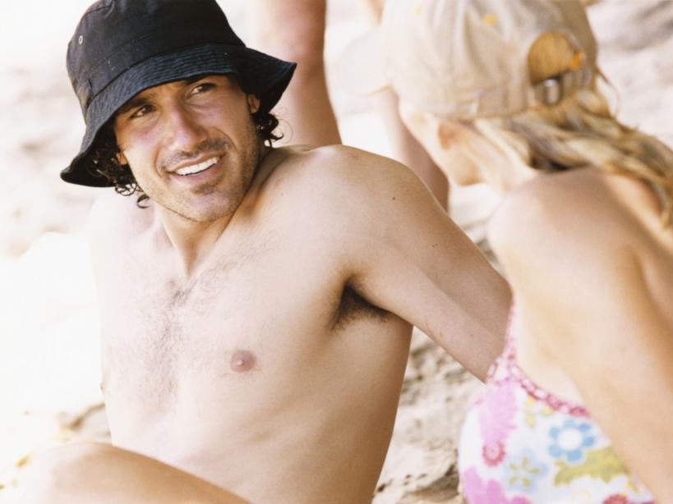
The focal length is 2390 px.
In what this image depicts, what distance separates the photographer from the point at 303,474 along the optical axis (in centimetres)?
473

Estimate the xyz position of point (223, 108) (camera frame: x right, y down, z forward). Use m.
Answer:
(-0.23, -0.30, 4.98)

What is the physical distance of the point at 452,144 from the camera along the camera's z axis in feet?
11.3

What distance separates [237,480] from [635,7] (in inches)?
213

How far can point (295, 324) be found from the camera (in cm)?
470

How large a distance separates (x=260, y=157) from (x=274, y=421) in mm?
652

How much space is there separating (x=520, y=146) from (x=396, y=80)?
28 centimetres

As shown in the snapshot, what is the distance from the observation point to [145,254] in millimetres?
5552

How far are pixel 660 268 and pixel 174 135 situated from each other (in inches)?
78.5

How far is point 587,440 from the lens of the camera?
339 centimetres

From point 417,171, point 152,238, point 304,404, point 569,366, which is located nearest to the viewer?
point 569,366

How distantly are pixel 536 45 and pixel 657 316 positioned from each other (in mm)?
451

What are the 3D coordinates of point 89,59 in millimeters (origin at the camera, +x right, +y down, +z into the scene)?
(-521, -408, 5060)

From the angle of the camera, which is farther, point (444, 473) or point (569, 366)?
point (444, 473)

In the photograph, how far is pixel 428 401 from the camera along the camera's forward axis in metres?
6.80

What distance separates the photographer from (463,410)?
6.63m

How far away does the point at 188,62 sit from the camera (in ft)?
15.9

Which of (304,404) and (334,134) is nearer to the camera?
(304,404)

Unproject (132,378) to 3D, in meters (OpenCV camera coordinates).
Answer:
(-0.45, 0.28, 5.26)

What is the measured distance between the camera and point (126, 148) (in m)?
5.13

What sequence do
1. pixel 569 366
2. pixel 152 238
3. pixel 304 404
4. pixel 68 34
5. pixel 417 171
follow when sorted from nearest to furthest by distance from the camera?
pixel 569 366, pixel 304 404, pixel 152 238, pixel 417 171, pixel 68 34

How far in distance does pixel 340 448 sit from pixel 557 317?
1.72 meters

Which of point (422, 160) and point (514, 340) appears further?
point (422, 160)
